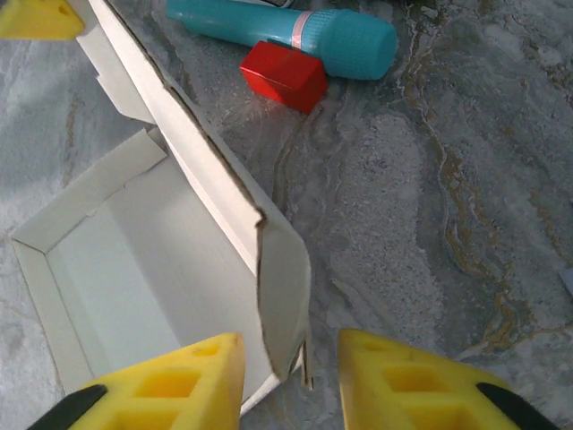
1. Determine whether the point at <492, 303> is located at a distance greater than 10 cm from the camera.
yes
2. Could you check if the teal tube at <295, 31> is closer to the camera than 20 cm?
no
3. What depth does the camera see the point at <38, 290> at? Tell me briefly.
The depth is 25.5 cm.
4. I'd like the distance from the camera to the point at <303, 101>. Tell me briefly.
26.0 cm, roughly.
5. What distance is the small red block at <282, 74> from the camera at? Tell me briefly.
25.5 cm, roughly.
